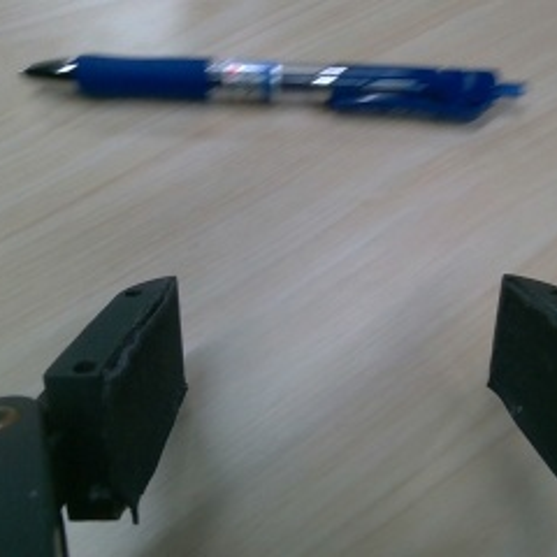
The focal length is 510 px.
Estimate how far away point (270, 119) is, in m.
0.154
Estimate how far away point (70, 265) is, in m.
0.128
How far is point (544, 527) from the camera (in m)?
0.105
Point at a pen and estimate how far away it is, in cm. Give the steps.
Position in the image: (449, 93)
Edge pixels: (24, 72), (517, 97)
Size in pixels = sqrt((517 - 24)**2 + (97 - 72)**2) = 494 px
Physical size ~ 14.9 cm
Depth = focal length * physical size / size in pixels = 510 * 14.9 / 494 = 15.4 cm
